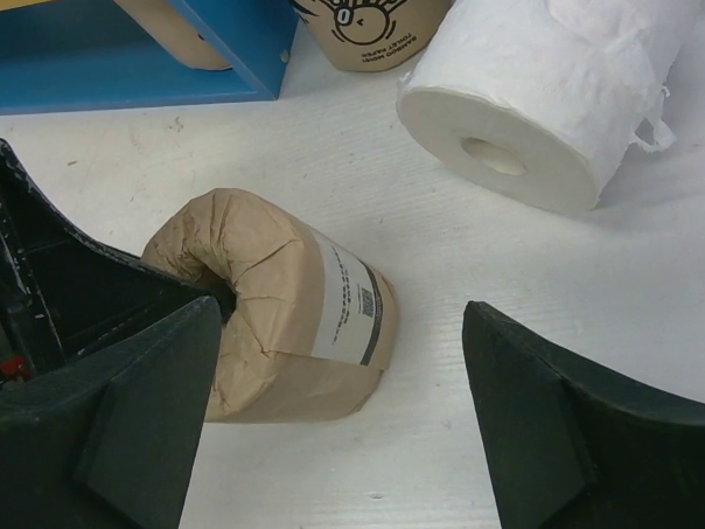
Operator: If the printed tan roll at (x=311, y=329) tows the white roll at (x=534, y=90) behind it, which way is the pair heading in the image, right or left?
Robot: left
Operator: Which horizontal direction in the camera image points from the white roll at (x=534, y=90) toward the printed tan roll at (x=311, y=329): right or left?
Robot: left
